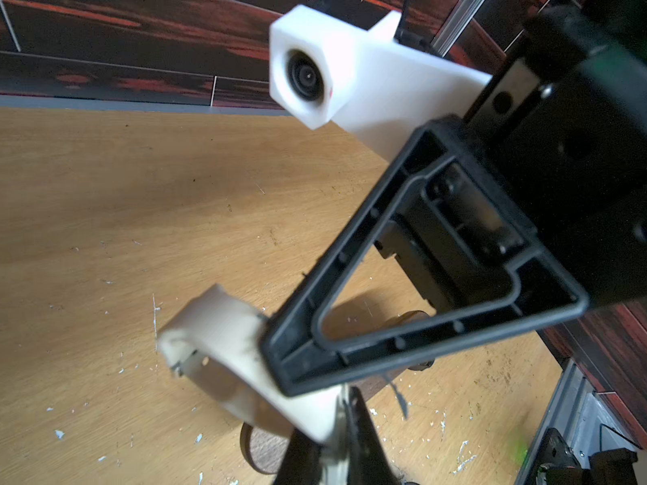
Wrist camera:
<question>What's the as-the-crow-flies distance from the surface at column 637, row 289 to the strap located at column 225, row 335?
A) 30cm
B) 54cm
C) 10cm
D) 17cm</question>
<answer>C) 10cm</answer>
<question>What's the as-the-crow-flies distance from the surface at column 77, row 254 to the surface at column 189, row 29?
A) 63cm
B) 32cm</question>
<answer>B) 32cm</answer>
<question>What's the as-the-crow-flies distance from the surface at column 45, row 70 to the surface at column 247, row 467?
A) 77cm
B) 50cm</question>
<answer>B) 50cm</answer>
